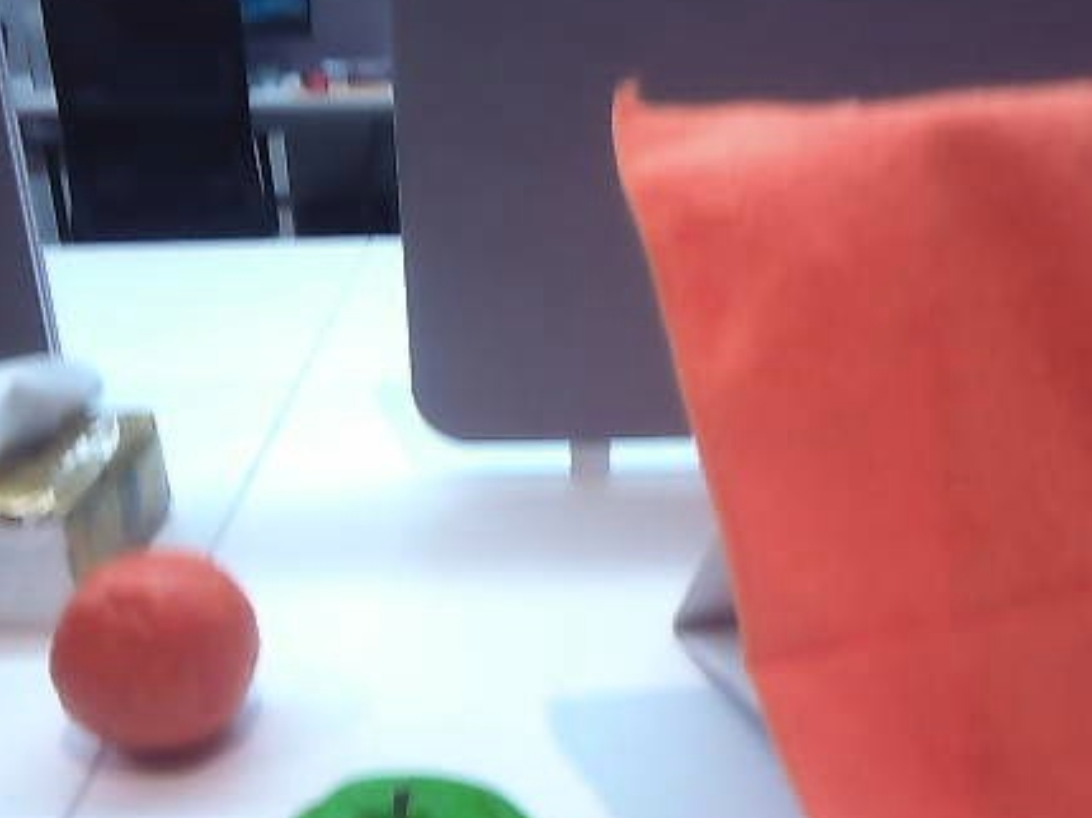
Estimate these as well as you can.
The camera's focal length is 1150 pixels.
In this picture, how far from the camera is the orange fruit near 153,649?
The camera is 0.395 m from the orange fruit near 153,649.
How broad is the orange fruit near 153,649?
Looks like 0.070 m.
